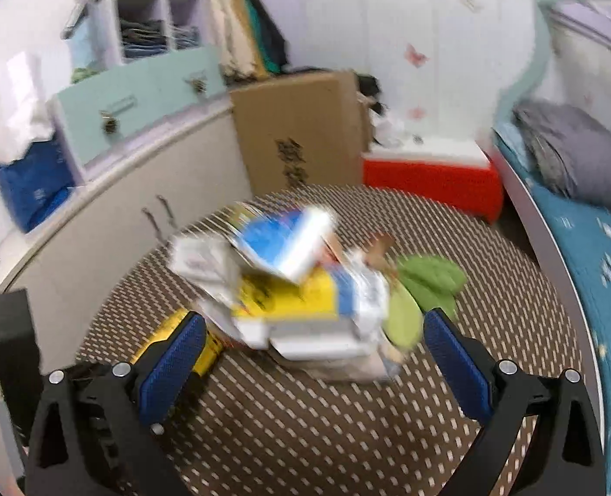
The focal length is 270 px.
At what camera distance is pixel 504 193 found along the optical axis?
1136 millimetres

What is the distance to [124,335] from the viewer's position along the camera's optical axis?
0.827ft

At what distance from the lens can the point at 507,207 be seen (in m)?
1.299

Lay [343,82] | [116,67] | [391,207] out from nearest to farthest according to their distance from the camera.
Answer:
[391,207]
[116,67]
[343,82]

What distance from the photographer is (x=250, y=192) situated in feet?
3.934

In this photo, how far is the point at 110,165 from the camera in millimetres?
626

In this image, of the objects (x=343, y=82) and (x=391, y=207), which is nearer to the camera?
(x=391, y=207)

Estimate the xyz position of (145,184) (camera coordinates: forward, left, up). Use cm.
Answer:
(67.0, 46.8, 17.9)

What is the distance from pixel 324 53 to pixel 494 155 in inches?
46.16

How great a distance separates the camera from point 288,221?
183mm

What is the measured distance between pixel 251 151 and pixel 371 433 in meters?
1.081

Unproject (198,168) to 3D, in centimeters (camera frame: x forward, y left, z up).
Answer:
(86.6, 37.9, 27.7)

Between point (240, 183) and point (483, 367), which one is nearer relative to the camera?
point (483, 367)

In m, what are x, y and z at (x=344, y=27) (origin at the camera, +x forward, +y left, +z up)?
(1.113, -0.204, 1.226)

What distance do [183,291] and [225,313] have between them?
0.465ft

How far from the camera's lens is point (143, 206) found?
0.673m

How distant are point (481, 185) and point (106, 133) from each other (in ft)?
5.255

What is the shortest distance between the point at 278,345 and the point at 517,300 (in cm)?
23.7

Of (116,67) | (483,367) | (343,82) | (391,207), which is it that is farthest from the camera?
(343,82)

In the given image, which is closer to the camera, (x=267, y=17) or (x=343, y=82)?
(x=343, y=82)

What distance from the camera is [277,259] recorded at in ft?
0.488

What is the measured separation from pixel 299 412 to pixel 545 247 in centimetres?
99.8

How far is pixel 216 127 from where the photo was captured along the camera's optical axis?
2.994 ft
